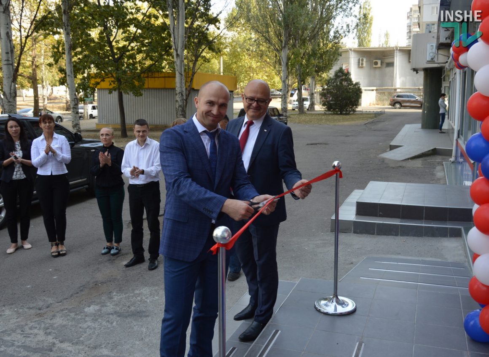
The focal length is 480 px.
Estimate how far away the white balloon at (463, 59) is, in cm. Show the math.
Opposite edges: (464, 52), (465, 67)
True size ≈ 16.9 cm
Apparent size = sqrt((465 - 464)^2 + (67 - 52)^2) = 15 px
Depth = focal length * true size / apparent size = 480 * 16.9 / 15 = 540.8 cm
